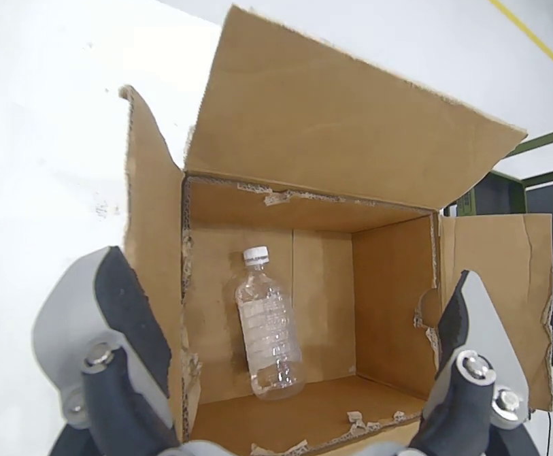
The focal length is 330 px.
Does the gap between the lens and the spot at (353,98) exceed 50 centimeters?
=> no
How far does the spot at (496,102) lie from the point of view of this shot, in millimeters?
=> It's roughly 2077 millimeters from the lens.
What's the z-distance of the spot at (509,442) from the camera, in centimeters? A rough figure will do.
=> Maybe 7 centimeters.
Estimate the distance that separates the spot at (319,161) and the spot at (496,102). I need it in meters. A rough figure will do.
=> 2.42 meters
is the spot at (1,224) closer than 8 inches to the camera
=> no
